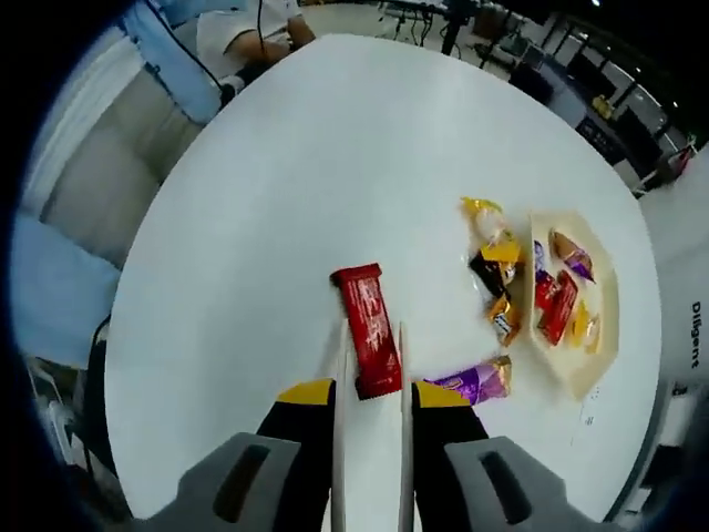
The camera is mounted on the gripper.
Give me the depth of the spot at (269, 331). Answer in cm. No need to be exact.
16cm
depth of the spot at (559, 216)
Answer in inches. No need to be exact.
8in
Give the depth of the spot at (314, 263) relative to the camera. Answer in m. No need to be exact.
0.18m
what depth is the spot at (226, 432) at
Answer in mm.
130mm
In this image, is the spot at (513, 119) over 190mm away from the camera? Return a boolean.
True
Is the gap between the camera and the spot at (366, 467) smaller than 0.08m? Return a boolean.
False
